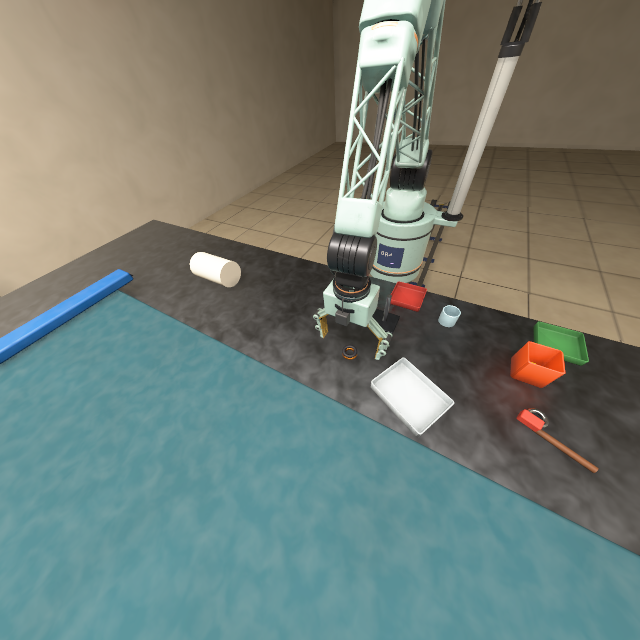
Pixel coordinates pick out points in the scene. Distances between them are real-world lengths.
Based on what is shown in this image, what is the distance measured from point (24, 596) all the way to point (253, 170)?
16.260 feet

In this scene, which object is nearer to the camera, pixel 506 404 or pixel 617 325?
pixel 506 404

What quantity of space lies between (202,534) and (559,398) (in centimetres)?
94.8

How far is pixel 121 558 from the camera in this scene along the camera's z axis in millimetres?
460

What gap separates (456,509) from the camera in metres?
0.465

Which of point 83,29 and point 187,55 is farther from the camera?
point 187,55

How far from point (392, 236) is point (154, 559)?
1.250m

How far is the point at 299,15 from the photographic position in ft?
12.847

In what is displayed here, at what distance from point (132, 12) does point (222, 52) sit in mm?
1123

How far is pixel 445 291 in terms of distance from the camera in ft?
6.925

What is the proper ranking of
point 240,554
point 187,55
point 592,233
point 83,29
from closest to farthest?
point 240,554, point 83,29, point 592,233, point 187,55

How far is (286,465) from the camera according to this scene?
0.541m

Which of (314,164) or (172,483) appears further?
(314,164)

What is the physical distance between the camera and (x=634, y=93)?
358.0cm

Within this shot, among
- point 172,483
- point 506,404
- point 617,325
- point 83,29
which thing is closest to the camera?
point 172,483

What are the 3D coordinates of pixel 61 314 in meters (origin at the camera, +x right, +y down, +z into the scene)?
(-1.046, -0.022, 0.917)

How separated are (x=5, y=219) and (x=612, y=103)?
27.072 feet

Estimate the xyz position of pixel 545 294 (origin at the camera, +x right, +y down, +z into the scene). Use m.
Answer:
(1.974, -0.223, 1.984)

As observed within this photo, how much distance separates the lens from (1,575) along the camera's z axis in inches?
18.04

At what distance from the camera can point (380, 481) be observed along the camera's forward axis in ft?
1.658

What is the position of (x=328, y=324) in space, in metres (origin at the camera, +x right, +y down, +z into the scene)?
(0.033, 0.017, 0.869)

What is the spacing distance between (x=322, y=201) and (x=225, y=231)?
1.590 meters

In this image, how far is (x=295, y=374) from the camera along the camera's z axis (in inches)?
29.22
